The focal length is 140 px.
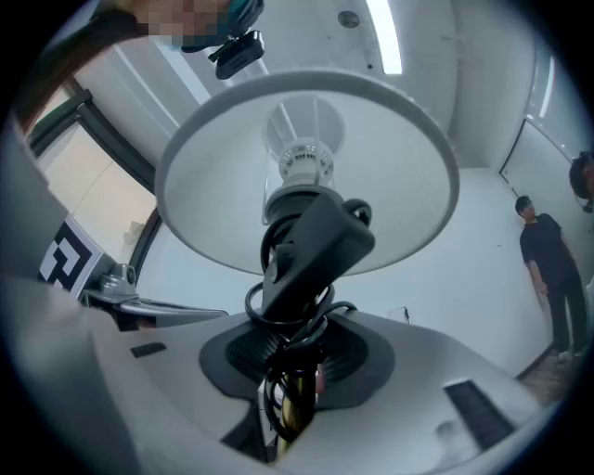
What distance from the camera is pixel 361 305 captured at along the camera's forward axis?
100.7cm

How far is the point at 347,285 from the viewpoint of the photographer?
112.5 centimetres

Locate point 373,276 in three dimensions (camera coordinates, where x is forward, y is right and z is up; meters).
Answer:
(1.078, 0.642, -0.339)

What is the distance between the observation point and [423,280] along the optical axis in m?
0.888

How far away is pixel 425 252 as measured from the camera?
973 millimetres

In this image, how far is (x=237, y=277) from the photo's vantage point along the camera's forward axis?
0.899m

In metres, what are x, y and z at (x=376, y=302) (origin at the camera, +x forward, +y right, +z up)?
(0.972, 0.628, -0.536)

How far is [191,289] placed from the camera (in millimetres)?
889

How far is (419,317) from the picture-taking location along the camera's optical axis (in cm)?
78.3

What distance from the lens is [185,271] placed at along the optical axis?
0.955 m

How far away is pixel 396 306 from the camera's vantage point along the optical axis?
0.896 meters

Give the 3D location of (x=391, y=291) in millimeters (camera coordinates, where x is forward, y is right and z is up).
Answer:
(964, 753, -451)

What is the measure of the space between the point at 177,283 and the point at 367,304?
1586 millimetres
